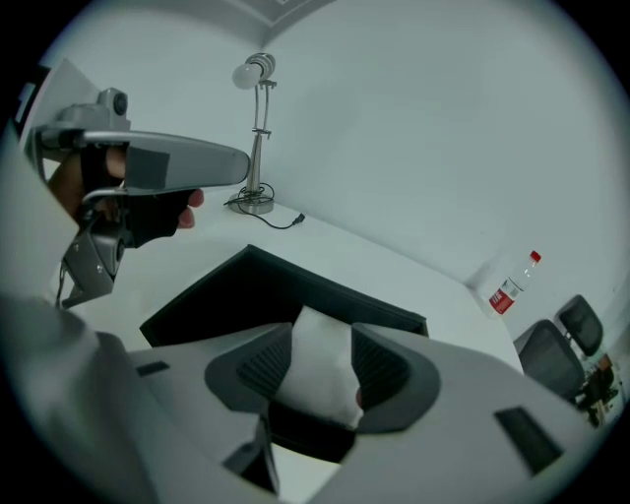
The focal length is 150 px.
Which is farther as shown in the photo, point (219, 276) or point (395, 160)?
point (395, 160)

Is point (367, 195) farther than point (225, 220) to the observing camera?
Yes

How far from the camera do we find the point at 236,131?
0.502m

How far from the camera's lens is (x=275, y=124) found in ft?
1.480

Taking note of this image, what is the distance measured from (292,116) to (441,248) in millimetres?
656

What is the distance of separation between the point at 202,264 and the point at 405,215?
0.512 m

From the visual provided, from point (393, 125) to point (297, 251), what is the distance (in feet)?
1.395

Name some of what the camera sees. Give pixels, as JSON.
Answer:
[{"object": "container", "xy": [242, 294]}, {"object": "tissue", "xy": [318, 379]}]

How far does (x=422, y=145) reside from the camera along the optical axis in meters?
0.296

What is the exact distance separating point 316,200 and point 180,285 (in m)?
0.449

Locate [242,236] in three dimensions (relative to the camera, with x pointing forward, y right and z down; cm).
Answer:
(32.6, -17.4, -3.2)

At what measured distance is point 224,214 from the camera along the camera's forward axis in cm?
39.8

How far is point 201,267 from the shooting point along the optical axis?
0.226m

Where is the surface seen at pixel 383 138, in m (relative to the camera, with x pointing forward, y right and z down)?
(0.336, 0.184, -0.311)

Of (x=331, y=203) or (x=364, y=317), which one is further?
(x=331, y=203)

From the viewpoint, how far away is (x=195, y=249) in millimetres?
255

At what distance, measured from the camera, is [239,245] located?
11.75 inches

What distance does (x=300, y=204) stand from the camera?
53.7 centimetres
